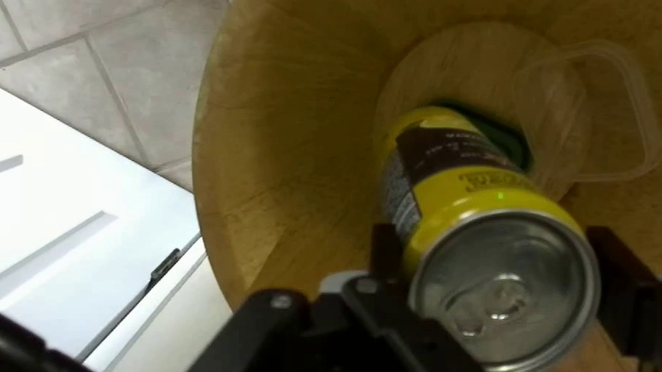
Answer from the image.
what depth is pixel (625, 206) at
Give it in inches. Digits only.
13.2
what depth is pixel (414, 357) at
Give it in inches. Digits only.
3.5
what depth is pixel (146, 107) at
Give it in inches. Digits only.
46.3
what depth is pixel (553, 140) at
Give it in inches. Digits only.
14.3
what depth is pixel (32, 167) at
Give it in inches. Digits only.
40.3
